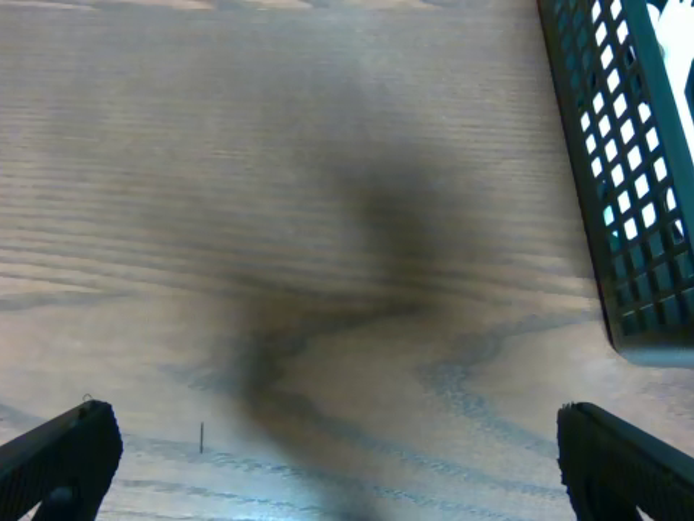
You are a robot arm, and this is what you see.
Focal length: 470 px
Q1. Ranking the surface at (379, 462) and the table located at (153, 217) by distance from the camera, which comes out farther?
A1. The table located at (153, 217).

